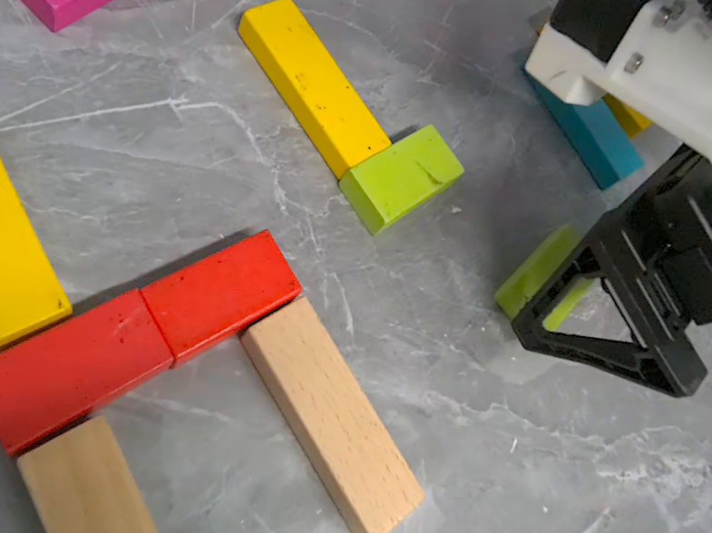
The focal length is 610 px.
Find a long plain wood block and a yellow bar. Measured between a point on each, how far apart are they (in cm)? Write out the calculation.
Long plain wood block: pixel (300, 363), depth ≈ 24.3 cm
Yellow bar: pixel (4, 276), depth ≈ 21.2 cm
Gap across the image ≈ 10.6 cm
Depth gap = 24.3 - 21.2 = 3.1 cm
Straight-line distance = √(gap across the image² + depth gap²) = √(10.6² + 3.1²) = 11.0 cm
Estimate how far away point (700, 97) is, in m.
0.22
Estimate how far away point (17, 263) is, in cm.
21.5
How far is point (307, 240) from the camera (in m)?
0.28
